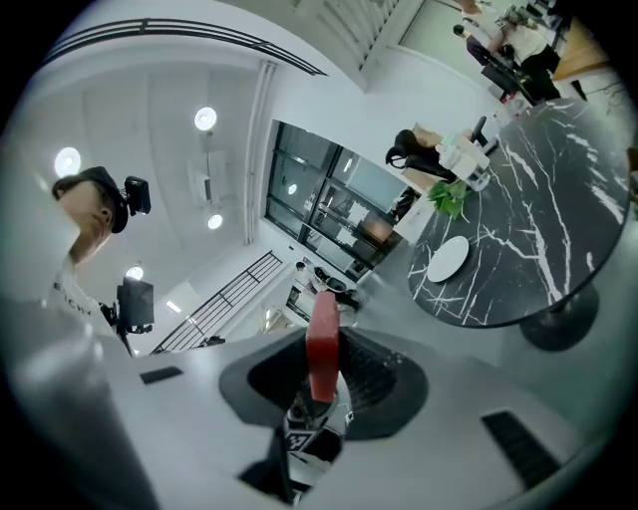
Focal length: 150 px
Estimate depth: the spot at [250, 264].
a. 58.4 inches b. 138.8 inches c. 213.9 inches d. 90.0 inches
c.
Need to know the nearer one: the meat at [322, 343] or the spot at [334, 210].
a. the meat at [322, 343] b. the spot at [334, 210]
a.
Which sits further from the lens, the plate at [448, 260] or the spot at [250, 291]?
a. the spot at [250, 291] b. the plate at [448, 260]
a.
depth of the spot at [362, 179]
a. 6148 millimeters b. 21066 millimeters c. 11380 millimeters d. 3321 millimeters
d.
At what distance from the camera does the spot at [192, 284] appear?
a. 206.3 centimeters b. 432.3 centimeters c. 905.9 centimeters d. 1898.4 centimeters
b.
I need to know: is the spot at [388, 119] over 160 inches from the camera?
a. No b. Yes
a.
